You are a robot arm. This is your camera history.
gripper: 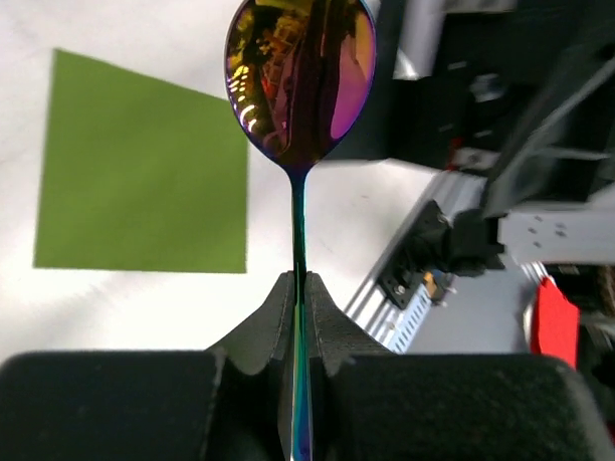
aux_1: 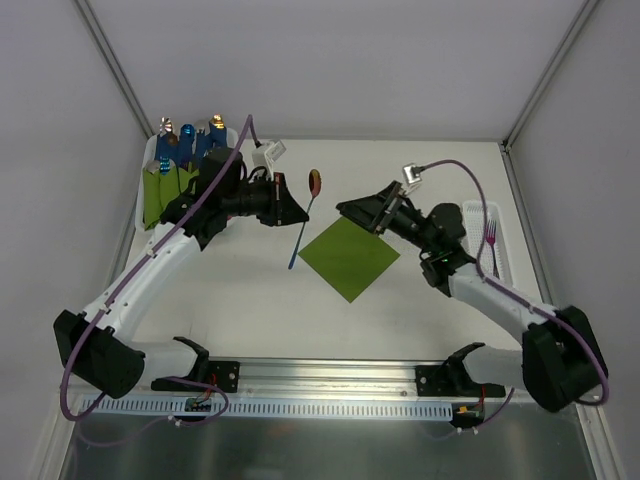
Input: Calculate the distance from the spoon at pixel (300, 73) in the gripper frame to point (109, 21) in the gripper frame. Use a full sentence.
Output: In the real scene, the spoon at pixel (300, 73) in the gripper frame and point (109, 21) in the gripper frame are separated by 37.1cm, point to point.
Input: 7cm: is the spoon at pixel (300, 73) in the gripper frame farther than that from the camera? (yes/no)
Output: Yes.
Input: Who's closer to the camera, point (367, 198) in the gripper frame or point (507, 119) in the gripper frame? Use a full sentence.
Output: Of point (367, 198) in the gripper frame and point (507, 119) in the gripper frame, the shallower in depth is point (507, 119) in the gripper frame.
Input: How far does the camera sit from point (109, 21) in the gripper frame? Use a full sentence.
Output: The distance from the camera to point (109, 21) in the gripper frame is 38.0cm.
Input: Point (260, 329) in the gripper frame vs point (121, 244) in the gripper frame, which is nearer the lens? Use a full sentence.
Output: Between point (260, 329) in the gripper frame and point (121, 244) in the gripper frame, the one closer to the camera is point (260, 329) in the gripper frame.
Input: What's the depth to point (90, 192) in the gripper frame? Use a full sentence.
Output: The estimated depth of point (90, 192) in the gripper frame from the camera is 35.1cm.
